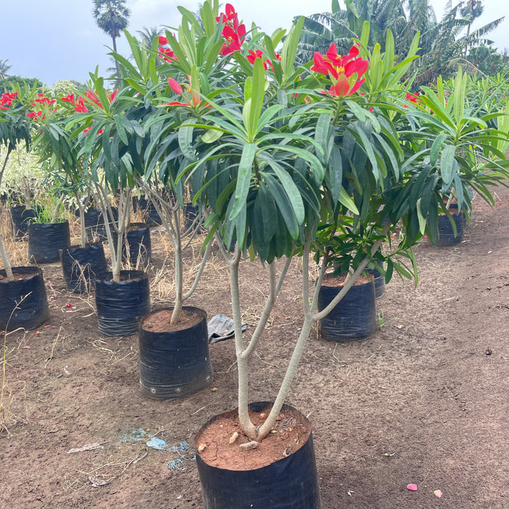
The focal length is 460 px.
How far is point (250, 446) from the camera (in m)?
1.646
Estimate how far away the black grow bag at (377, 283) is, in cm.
403.5
